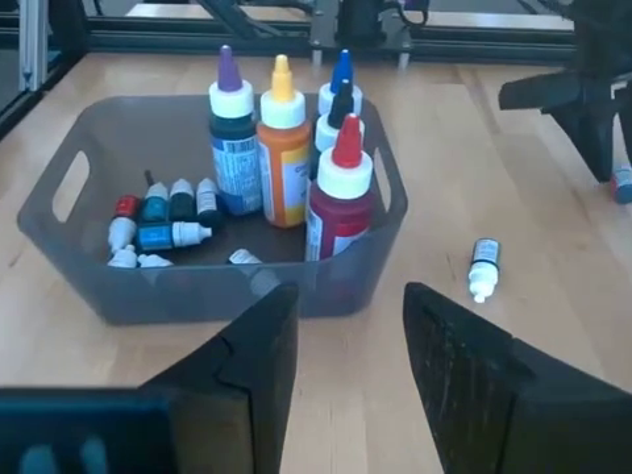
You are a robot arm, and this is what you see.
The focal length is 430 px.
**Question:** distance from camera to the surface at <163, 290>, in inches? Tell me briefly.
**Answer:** The surface at <163, 290> lies at roughly 8.8 inches from the camera.

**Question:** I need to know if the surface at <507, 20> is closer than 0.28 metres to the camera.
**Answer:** no

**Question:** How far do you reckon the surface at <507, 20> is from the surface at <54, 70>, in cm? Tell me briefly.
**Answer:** The distance separating the surface at <507, 20> and the surface at <54, 70> is roughly 61.4 centimetres.

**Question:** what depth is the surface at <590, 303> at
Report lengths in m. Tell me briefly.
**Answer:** The surface at <590, 303> appears at a camera distance of 0.272 metres.

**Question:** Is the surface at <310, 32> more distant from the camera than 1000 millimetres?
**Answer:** no

